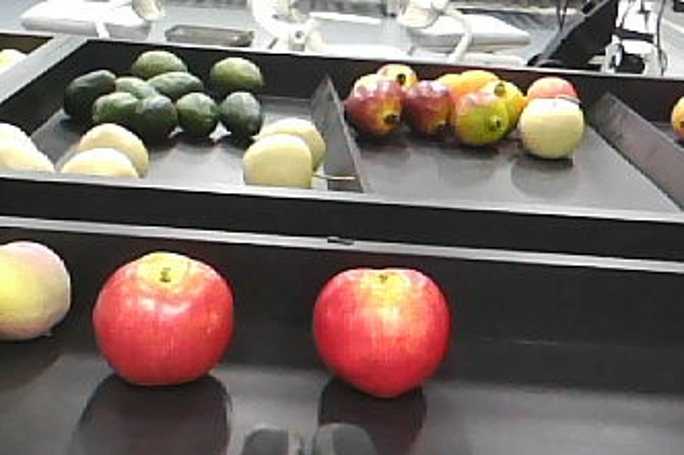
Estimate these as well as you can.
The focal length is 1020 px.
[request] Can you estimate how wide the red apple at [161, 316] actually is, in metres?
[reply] 0.095
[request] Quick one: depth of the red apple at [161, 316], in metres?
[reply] 0.690
